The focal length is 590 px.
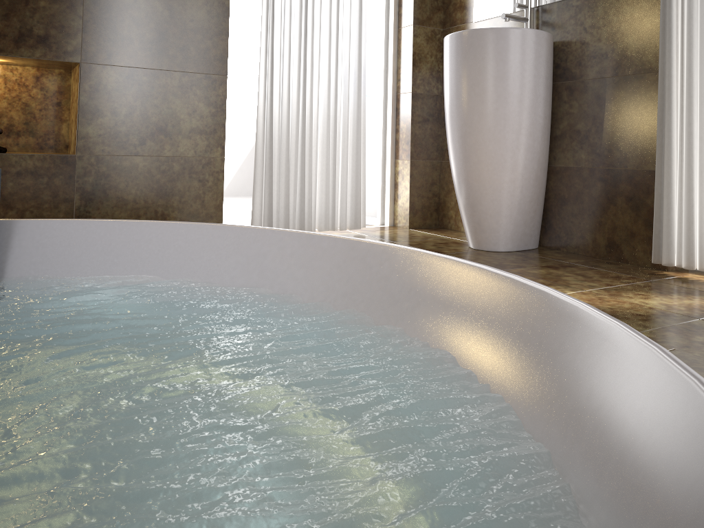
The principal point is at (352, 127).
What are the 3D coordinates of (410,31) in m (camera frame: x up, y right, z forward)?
(0.50, 0.31, 3.14)

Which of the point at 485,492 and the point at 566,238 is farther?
the point at 566,238

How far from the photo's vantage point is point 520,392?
29.5 inches

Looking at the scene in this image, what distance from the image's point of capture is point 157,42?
2.45 metres

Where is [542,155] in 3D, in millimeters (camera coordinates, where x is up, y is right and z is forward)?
(-113, 775, 2422)

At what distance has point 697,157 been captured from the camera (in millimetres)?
1989

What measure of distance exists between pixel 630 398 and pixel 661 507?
0.45ft

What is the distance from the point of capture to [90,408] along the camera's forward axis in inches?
27.9

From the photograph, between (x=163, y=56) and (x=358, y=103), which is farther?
(x=358, y=103)

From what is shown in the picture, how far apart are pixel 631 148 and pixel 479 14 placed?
1.06 meters

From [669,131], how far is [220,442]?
1.92 meters

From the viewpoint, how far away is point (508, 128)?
234 centimetres

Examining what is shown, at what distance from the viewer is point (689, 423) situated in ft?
1.55

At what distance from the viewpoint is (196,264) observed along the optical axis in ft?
4.61

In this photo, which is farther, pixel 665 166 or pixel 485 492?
pixel 665 166

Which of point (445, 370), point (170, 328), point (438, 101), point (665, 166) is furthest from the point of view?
point (438, 101)

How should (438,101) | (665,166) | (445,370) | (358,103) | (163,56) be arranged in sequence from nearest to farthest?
(445,370) < (665,166) < (163,56) < (358,103) < (438,101)

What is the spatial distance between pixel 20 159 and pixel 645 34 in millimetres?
2358

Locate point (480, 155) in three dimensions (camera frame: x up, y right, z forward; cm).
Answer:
(-11, 52, 238)

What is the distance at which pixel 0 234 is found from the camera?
1.42 m

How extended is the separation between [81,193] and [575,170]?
1974 millimetres

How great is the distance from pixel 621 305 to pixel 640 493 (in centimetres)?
125

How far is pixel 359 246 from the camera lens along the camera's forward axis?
1.26m
